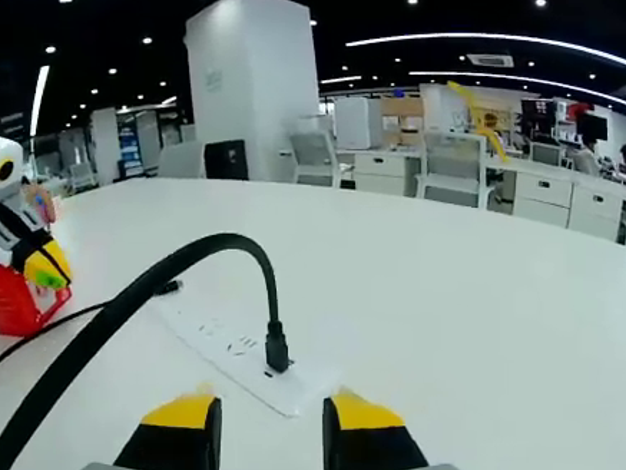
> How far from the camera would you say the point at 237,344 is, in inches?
about 9.6 inches
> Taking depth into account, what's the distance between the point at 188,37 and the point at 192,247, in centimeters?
about 384.2 centimeters
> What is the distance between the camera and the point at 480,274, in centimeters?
about 35.3 centimeters
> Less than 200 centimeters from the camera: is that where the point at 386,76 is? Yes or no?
no
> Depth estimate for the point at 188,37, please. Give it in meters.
about 2.797 meters
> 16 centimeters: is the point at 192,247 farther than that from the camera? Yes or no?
no
